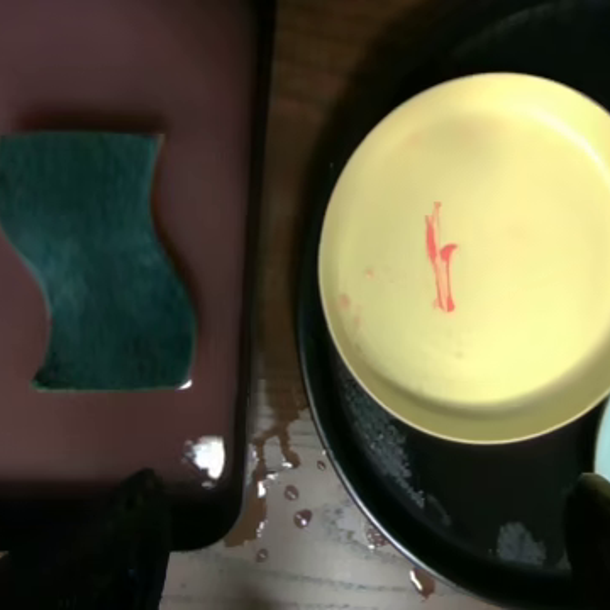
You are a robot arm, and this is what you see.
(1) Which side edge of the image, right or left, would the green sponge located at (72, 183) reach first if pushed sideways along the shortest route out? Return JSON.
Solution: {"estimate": "left"}
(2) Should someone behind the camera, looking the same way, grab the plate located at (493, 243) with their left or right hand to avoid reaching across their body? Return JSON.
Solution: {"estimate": "right"}
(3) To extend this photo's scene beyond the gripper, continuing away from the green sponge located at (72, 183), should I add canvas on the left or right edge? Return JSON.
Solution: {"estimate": "right"}
